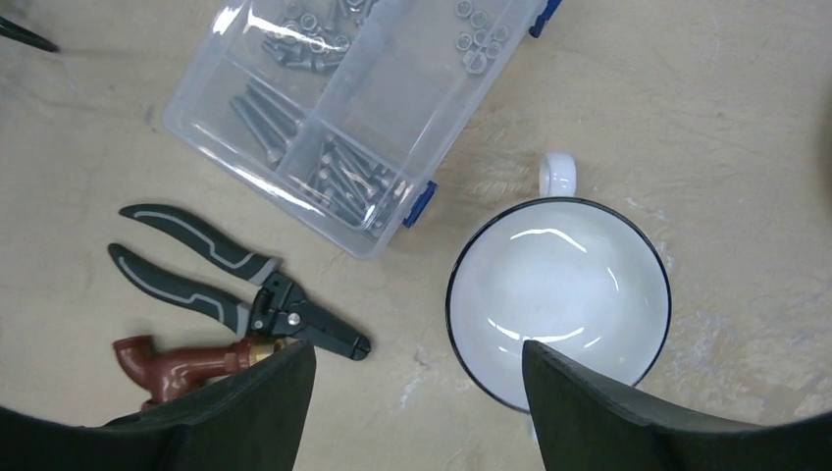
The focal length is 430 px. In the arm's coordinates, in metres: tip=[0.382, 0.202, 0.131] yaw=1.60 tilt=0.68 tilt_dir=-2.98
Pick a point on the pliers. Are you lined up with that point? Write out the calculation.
Pliers: at (282, 314)
Spot straight below the gripper: (437, 288)
Offset right in the picture: about -0.095 m
Offset up in the picture: about -0.015 m
Picture right, in the arm's axes = (cos(yaw), sin(yaw)) = (cos(1.60), sin(1.60)) = (-0.029, 1.000)
Picture up, in the arm's axes = (-sin(yaw), cos(yaw)) = (-1.000, -0.029)
Move = offset right * picture right + offset up * picture up = -0.095 * (-0.029, 1.000) + (-0.015) * (-1.000, -0.029) = (0.018, -0.095) m
Target = tip + move = (0.382, 0.202) + (0.018, -0.095) = (0.400, 0.107) m
Distance to move = sqrt(0.018^2 + (-0.095)^2) = 0.097 m
Lined up (within 0.02 m)? 0.097 >= 0.02, so no
